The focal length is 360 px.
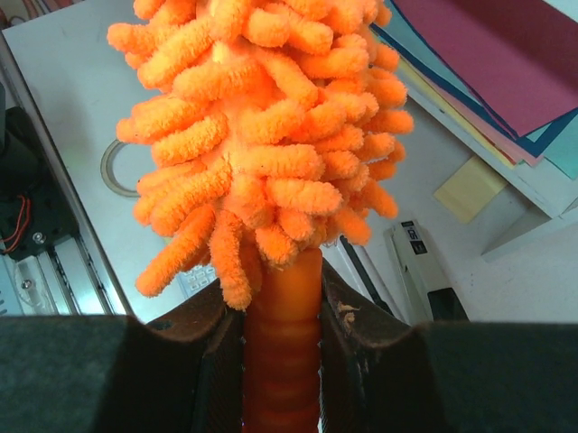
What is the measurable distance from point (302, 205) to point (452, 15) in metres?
0.363

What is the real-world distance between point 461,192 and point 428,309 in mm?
165

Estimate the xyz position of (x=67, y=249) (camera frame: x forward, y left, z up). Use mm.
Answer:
(388, 241, -32)

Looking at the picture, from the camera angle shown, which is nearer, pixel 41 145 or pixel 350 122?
pixel 350 122

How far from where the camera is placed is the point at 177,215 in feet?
0.292

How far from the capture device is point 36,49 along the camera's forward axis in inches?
19.52

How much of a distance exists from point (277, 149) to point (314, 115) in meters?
0.012

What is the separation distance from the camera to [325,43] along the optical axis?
0.282 feet

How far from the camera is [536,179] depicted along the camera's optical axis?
294 millimetres

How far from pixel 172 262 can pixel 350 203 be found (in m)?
0.055

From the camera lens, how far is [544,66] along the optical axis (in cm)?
32.5

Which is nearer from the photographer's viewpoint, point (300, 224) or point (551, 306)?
point (300, 224)

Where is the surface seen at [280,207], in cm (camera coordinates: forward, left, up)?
(9.2, 0.2, 0.3)

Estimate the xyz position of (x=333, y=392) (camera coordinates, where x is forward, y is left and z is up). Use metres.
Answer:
(0.069, -0.009, -0.033)

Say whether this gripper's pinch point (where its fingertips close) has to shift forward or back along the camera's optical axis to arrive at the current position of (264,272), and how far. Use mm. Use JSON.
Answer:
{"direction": "back", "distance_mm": 50}

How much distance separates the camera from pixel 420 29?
339 mm

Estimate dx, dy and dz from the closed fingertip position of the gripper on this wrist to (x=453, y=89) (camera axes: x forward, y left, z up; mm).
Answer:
(168, -150, 134)

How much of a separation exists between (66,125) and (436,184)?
1.530ft

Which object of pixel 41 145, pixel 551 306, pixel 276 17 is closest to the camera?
pixel 276 17

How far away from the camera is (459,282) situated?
1.260ft

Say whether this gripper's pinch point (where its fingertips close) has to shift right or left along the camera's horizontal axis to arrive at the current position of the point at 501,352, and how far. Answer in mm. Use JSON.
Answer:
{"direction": "right", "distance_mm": 21}

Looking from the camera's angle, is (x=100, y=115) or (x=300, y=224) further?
(x=100, y=115)

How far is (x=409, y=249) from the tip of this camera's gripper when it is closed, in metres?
0.242

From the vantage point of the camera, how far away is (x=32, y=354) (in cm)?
3.3

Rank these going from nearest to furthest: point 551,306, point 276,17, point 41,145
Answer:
point 276,17
point 551,306
point 41,145

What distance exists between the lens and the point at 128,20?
0.519 m

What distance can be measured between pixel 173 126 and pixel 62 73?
510 millimetres
